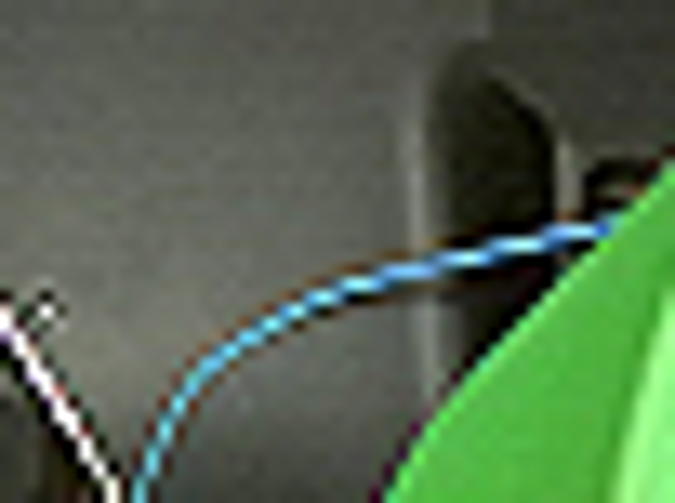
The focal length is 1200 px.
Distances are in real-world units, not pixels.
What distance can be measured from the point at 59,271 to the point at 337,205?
10.7cm

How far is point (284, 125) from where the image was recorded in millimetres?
452

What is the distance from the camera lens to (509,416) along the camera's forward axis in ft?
0.477

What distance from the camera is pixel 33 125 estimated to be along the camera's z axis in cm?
42.1

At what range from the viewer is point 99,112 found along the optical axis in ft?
1.413

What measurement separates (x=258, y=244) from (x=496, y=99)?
114 mm

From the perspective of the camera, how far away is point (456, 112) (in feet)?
1.554

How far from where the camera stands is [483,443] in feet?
0.482

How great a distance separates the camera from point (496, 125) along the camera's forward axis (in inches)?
18.69

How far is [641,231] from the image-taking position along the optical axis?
14.3 centimetres

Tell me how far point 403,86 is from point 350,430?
136 millimetres

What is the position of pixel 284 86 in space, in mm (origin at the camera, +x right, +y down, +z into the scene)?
(-21, -62, 456)

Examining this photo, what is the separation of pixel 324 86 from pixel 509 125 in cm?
7.3

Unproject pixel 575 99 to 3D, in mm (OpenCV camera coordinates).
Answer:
(94, -62, 508)

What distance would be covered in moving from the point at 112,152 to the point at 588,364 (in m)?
0.317

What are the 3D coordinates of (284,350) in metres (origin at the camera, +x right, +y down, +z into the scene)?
(-0.020, 0.035, 0.430)

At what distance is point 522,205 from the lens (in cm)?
45.9

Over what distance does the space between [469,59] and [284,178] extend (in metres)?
0.093
